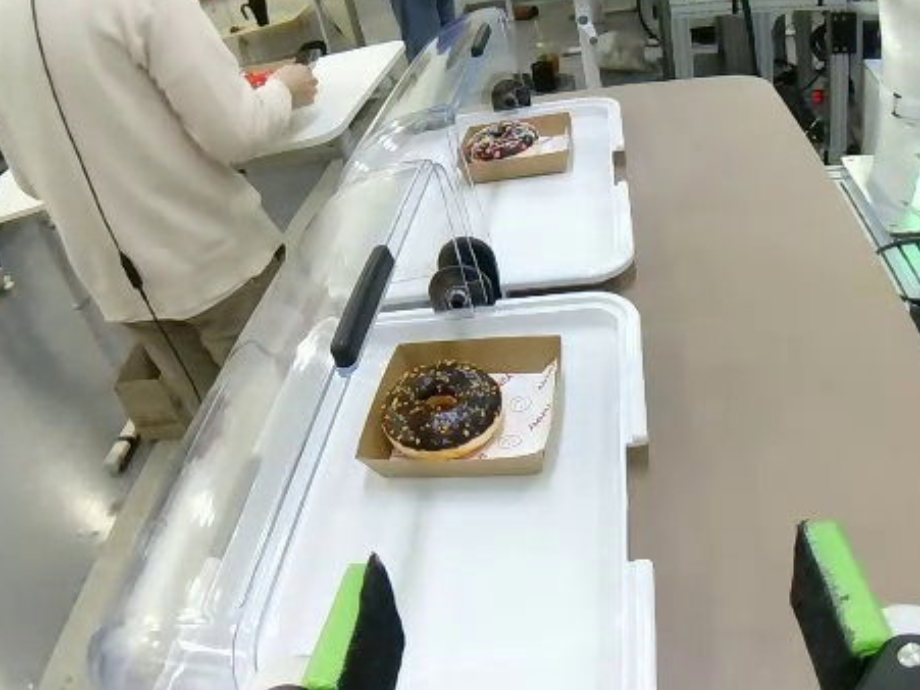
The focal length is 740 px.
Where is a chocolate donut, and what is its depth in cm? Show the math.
Position in the image: (441, 413)
Edge pixels: (384, 410), (500, 410)
Span in the image = 500 − 384 = 116 px
Physical span ≈ 8.9 cm
Distance = focal length × physical span / span in the image = 740 × 8.9 / 116 = 56.8 cm
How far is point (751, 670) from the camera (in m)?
0.383
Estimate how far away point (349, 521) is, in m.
0.515
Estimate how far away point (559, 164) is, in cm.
87.1
